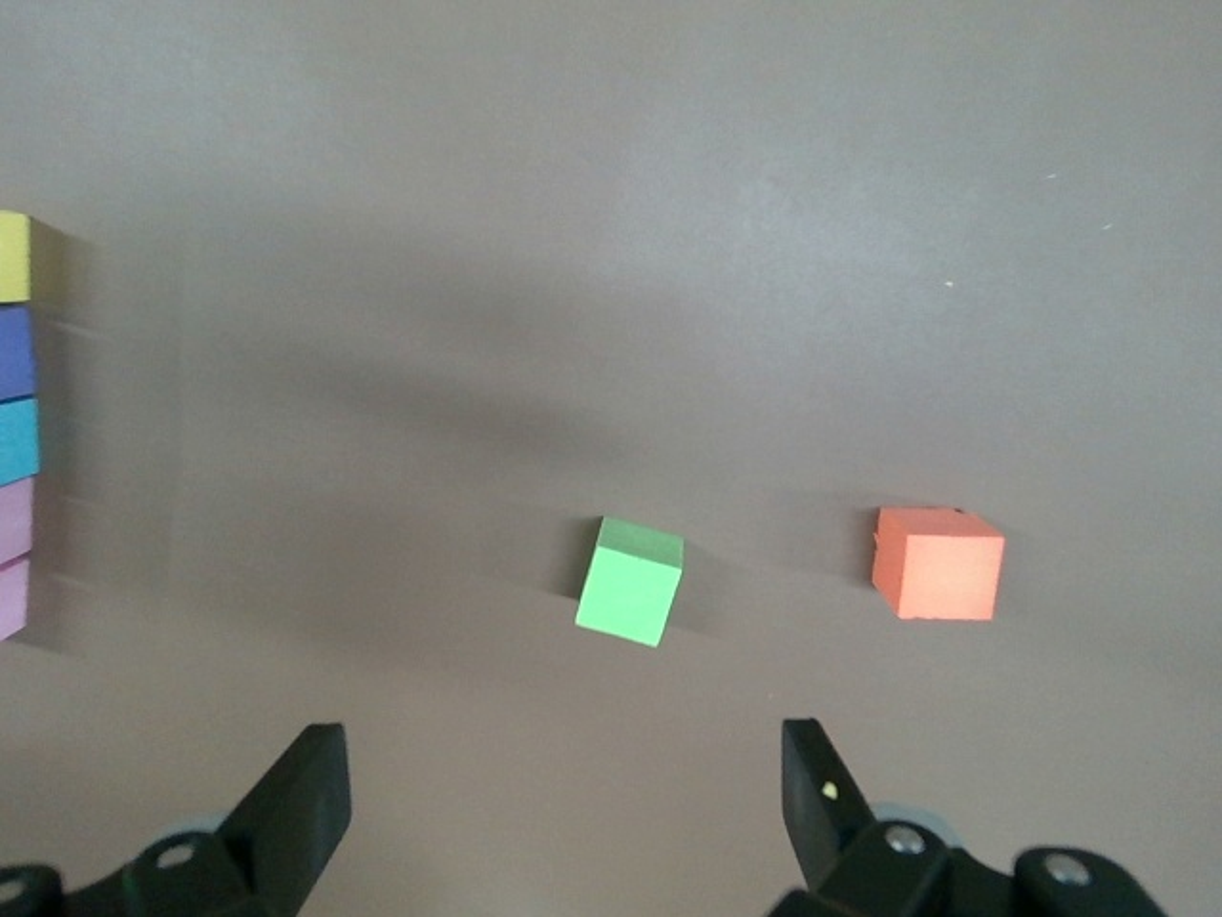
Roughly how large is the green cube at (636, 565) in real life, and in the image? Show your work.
Real size ≈ 7.8 cm
Endpoints: (617, 635), (647, 528)
Size in the image = sqrt((647 - 617)^2 + (635 - 528)^2) = 111 px
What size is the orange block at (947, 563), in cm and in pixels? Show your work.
Real size ≈ 8.0 cm
Endpoints: (875, 561), (999, 566)
Size in the image = sqrt((999 - 875)^2 + (566 - 561)^2) = 124 px
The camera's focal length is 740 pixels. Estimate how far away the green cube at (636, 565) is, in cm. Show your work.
Depth = focal length * real size / size in the image = 740 * 7.8 / 111 = 52.0 cm
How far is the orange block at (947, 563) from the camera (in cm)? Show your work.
Depth = focal length * real size / size in the image = 740 * 8.0 / 124 = 47.7 cm
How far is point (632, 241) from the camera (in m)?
0.489
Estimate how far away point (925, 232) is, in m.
0.478
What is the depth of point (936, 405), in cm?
50.7
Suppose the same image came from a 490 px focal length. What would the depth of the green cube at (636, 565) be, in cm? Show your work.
Depth = focal length * real size / size in the image = 490 * 7.8 / 111 = 34.4 cm
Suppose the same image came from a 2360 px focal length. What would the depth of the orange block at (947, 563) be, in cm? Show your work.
Depth = focal length * real size / size in the image = 2360 * 8.0 / 124 = 152.3 cm
